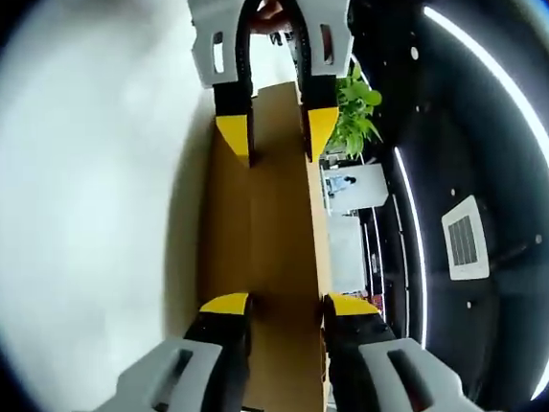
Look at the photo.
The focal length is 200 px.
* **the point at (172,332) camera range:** 4.2in.
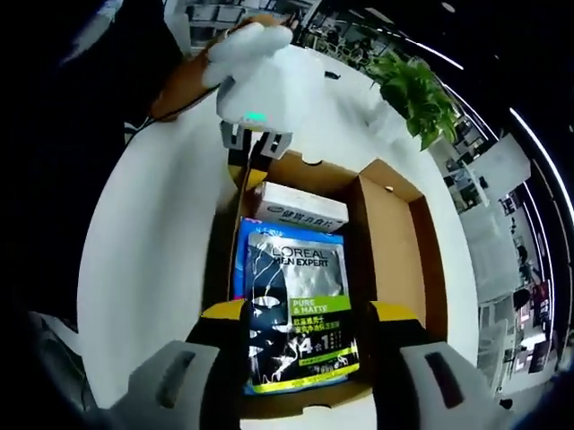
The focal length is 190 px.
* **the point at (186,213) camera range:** 8.9in.
